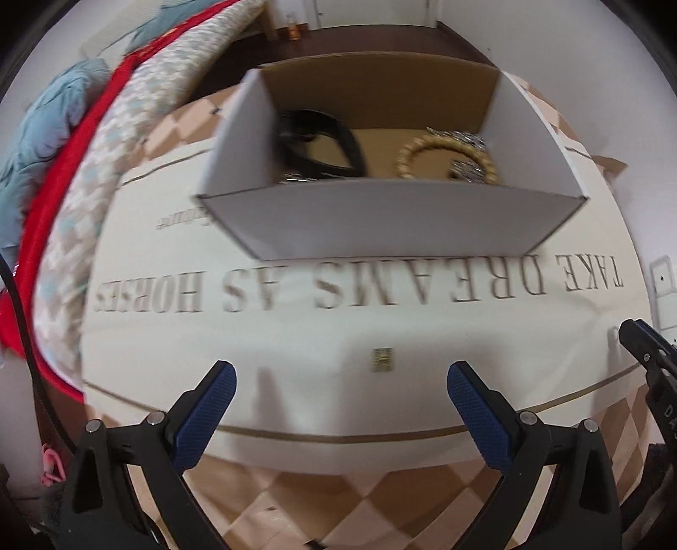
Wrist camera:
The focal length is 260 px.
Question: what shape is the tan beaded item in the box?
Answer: Ring-shaped

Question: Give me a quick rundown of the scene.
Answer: Two dark gripper fingers with blue pads reach over a table covered by a printed cream mat and a brown checkered cloth. An open box holding a few accessories sits toward the back, and a tiny gold-coloured piece lies on the mat between the fingers. A bed with patterned and red fabric is on the left, with a white door in the background.

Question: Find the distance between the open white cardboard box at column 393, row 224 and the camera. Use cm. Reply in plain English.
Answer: 11.5 cm, roughly.

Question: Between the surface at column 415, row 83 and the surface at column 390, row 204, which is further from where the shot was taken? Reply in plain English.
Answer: The surface at column 415, row 83 lies farther out.

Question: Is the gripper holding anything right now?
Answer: No, there's nothing between its fingertips.

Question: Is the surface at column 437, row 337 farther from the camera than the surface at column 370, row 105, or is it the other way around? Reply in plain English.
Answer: The surface at column 370, row 105 sits farther back.

